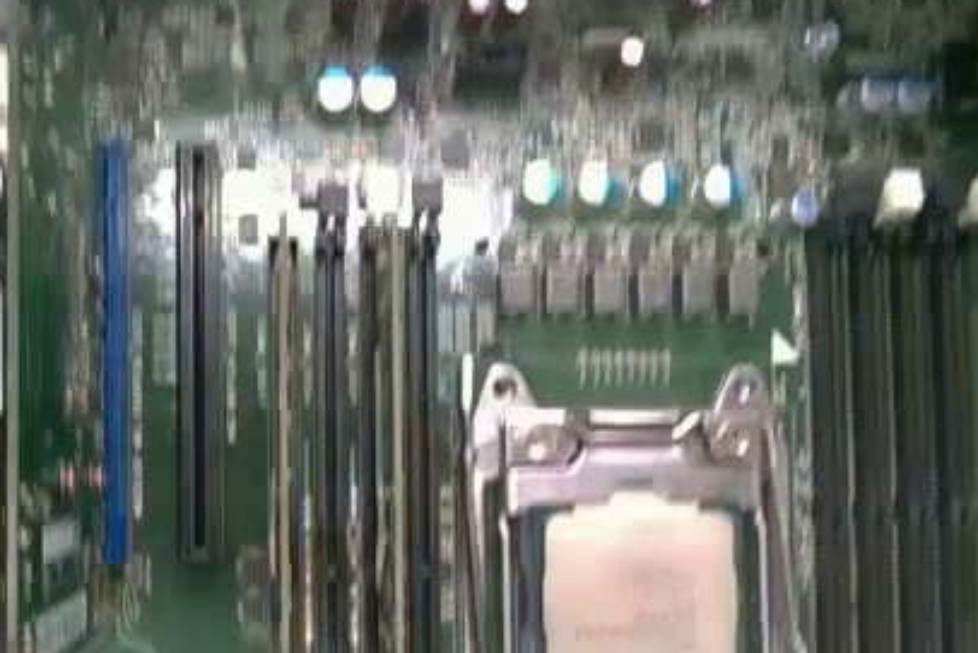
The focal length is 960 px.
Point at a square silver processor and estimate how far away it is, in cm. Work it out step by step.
Pixel: (634, 586)
Opposite edges: (475, 579), (793, 579)
Size in the image = 793 - 475 = 318 px
Real size ≈ 7.2 cm
Depth = focal length × real size / size in the image = 960 × 7.2 / 318 = 21.7 cm
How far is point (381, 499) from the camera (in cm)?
21.1
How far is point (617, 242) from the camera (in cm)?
21.7
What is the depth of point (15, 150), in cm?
14.1
